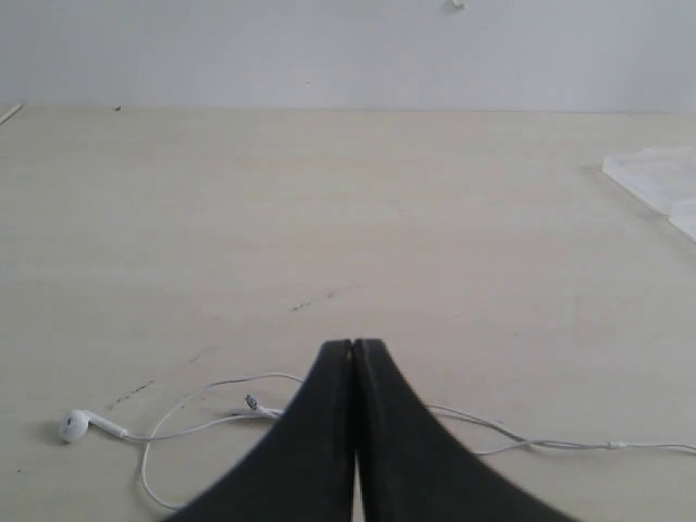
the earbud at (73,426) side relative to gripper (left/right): left
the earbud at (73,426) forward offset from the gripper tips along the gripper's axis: 138 mm
